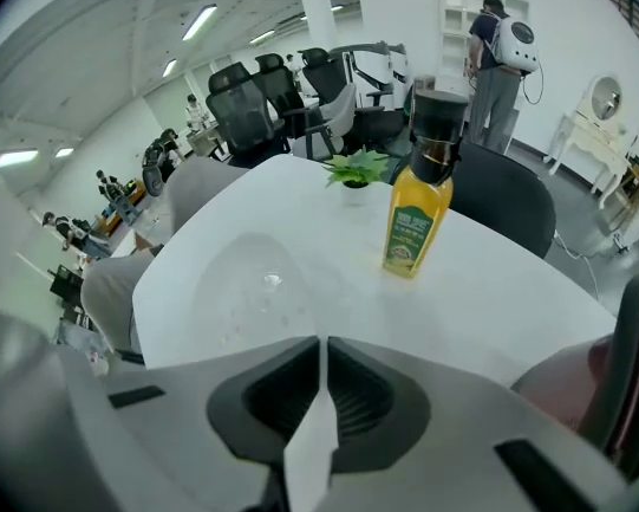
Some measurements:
> Need depth of the spot at pixel (475, 298) from the camera.
0.199 meters
> distance camera the spot at pixel (258, 295)
0.285 meters
> Is the spot at pixel (314, 122) or is the spot at pixel (285, 202) the farther one from the camera?
the spot at pixel (314, 122)
> Say the depth of the spot at pixel (262, 136).
1.338 meters
> distance from camera to the spot at pixel (327, 277)?
0.272 meters
> Need depth of the spot at pixel (189, 265) from the camera.
0.354 meters
